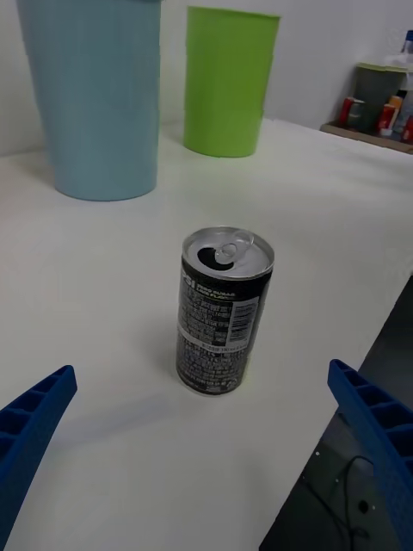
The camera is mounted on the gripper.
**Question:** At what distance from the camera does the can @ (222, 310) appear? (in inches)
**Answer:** Approximately 7.2 inches.

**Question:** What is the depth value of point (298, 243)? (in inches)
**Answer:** Approximately 15.9 inches.

